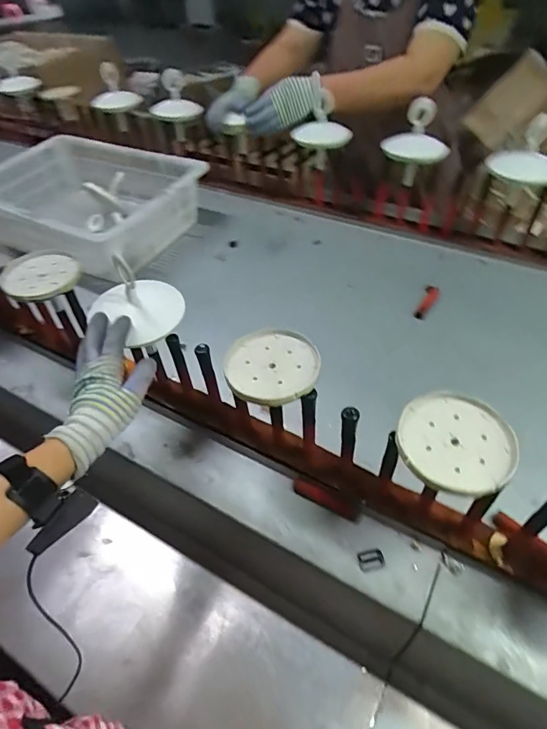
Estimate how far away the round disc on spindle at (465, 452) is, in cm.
43.6
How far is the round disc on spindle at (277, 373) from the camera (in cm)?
51.6
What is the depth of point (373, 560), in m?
0.536
